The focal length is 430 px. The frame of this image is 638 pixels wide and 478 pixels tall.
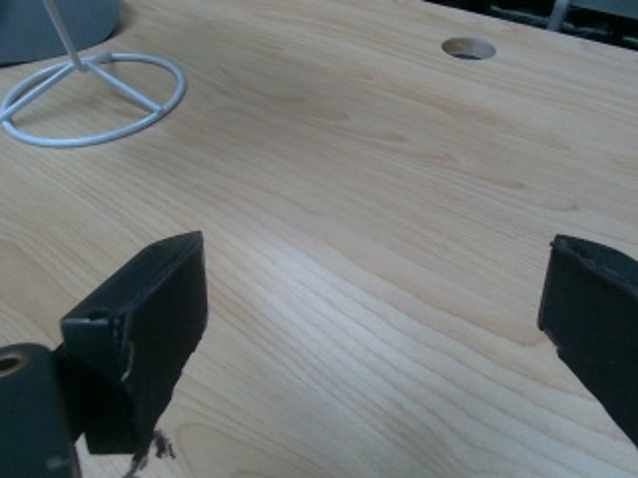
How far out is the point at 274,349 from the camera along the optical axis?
195 mm

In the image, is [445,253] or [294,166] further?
[294,166]

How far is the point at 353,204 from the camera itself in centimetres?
25.9

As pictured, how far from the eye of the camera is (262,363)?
191 millimetres

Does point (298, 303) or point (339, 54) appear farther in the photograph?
point (339, 54)

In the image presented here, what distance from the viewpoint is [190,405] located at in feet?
0.588

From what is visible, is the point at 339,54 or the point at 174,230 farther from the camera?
the point at 339,54

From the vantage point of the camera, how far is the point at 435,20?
44.6 cm

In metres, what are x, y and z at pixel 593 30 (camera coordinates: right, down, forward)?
(1.119, -0.850, 1.724)

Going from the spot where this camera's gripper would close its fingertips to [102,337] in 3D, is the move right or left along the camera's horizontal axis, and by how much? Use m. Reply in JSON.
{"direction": "left", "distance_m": 0.043}

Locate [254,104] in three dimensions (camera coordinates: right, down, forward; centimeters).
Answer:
(-5.0, -10.5, 33.8)

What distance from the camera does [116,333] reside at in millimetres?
64

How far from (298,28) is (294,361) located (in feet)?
1.185

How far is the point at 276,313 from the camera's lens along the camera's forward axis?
208 mm

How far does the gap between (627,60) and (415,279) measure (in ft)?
1.090

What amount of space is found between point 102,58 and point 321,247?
298 mm

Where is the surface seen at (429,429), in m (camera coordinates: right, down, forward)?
(0.044, 0.075, 0.170)

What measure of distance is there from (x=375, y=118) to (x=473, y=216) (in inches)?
4.55

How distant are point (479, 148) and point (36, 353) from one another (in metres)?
0.287

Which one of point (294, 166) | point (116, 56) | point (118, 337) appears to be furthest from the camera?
point (116, 56)

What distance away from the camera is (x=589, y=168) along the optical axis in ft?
0.911

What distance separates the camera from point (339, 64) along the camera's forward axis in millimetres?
380

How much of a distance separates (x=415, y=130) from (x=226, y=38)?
228 mm

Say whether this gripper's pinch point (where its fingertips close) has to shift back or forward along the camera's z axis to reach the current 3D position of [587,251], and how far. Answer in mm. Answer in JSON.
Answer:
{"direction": "back", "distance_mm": 30}

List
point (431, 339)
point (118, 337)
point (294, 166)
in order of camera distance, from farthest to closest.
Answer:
point (294, 166)
point (431, 339)
point (118, 337)

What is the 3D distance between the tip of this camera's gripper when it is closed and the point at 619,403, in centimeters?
6.0

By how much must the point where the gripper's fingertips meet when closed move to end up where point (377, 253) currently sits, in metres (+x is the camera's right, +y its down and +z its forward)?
(0.020, 0.002, 0.120)
